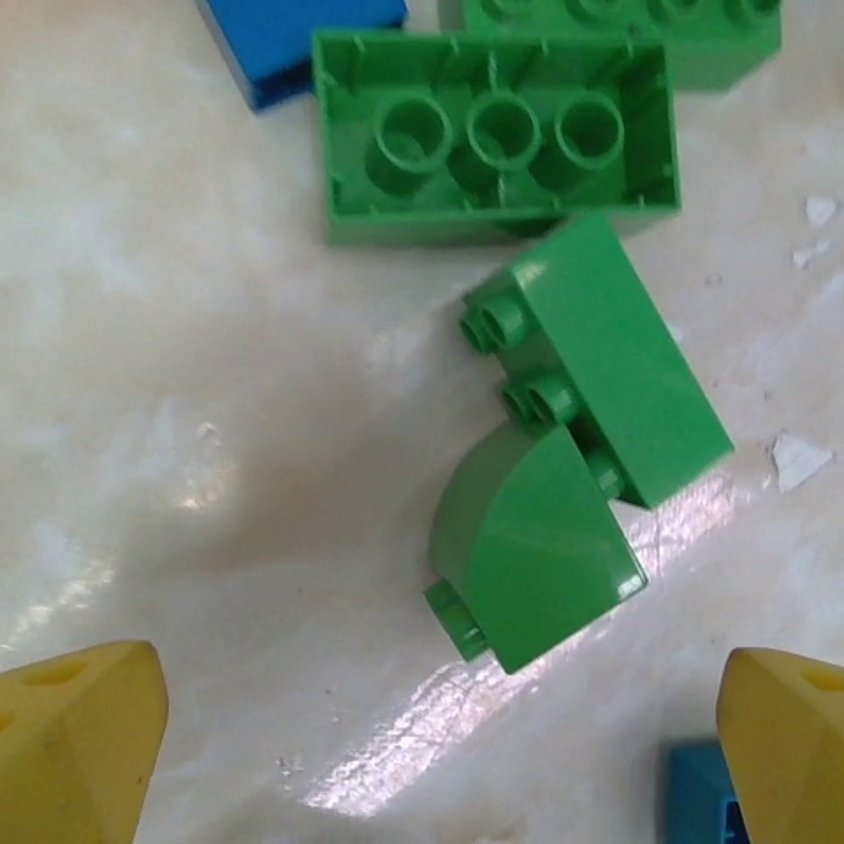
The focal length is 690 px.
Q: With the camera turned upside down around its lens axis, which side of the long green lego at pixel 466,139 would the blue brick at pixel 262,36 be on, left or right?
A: Right.
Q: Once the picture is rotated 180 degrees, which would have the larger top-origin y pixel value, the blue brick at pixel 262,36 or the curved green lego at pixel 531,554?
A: The blue brick.
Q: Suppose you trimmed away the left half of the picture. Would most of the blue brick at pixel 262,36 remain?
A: No.
